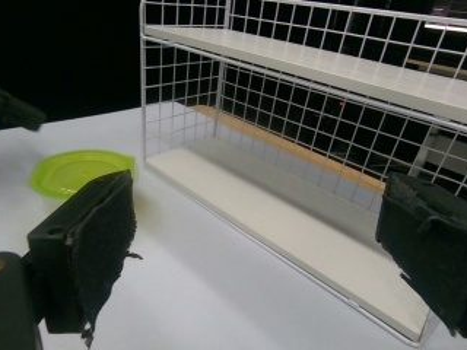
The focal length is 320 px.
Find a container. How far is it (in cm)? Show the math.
Position in the image: (79, 171)
Edge pixels: (30, 186), (128, 154)
Size in pixels = √((128 - 30)² + (186 - 154)²) = 103 px
Real size ≈ 10.8 cm
Depth = focal length × real size / size in pixels = 320 × 10.8 / 103 = 33.6 cm
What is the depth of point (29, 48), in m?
0.569
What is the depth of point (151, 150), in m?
0.536
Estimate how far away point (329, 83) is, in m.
0.255
